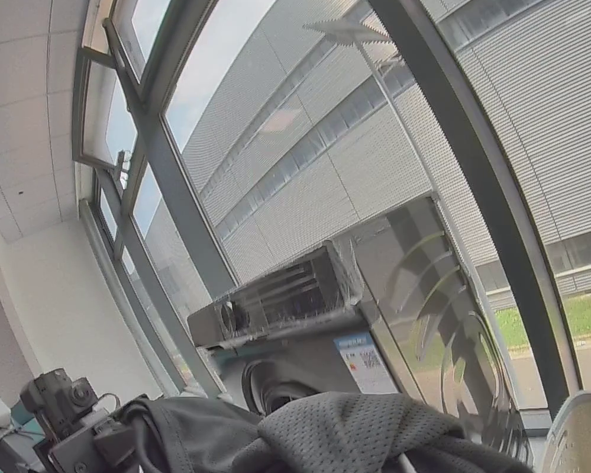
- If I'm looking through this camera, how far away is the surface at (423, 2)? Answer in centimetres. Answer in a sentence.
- In this image, the depth of the surface at (423, 2) is roughly 62.4 centimetres.
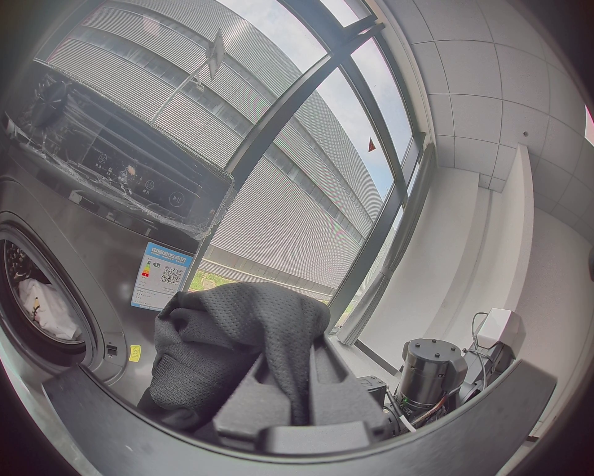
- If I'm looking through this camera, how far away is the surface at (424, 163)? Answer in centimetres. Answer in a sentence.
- In this image, the depth of the surface at (424, 163) is roughly 167.2 centimetres.
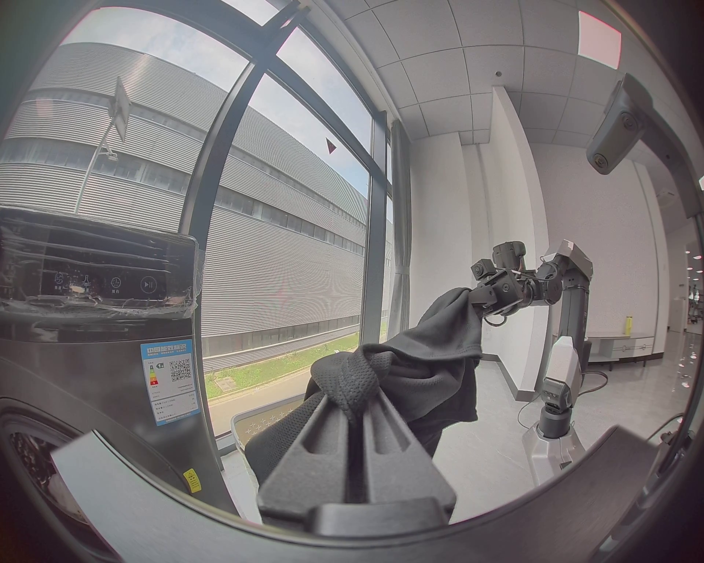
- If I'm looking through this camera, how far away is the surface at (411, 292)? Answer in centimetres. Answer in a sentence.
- In this image, the depth of the surface at (411, 292) is roughly 218.8 centimetres.
